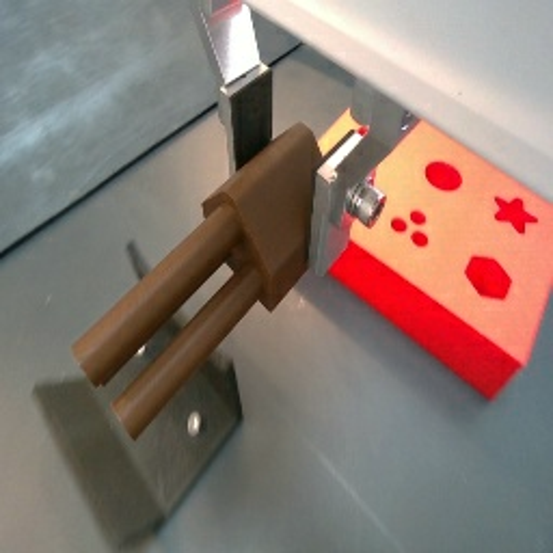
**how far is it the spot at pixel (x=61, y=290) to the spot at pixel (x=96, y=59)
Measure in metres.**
That's roughly 0.224 m.

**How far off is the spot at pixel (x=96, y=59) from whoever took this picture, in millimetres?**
It's roughly 413 mm from the lens.

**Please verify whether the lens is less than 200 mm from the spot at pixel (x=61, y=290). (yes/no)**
No

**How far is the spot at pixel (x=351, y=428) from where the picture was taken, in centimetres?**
Depth: 26.8 cm.

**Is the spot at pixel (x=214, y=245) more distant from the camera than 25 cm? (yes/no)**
No

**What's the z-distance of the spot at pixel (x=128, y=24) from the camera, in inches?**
17.1 in from the camera.

